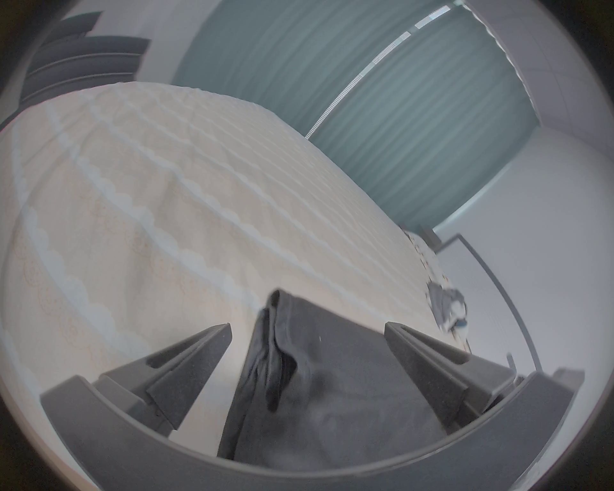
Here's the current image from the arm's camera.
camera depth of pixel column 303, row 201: 32.5 cm
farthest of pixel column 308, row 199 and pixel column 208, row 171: Pixel column 308, row 199
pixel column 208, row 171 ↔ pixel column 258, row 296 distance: 17.4 cm
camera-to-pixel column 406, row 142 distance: 121.8 cm
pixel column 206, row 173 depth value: 18.6 cm
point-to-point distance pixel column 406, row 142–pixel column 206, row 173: 169.7 cm
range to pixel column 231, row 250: 15.2 cm
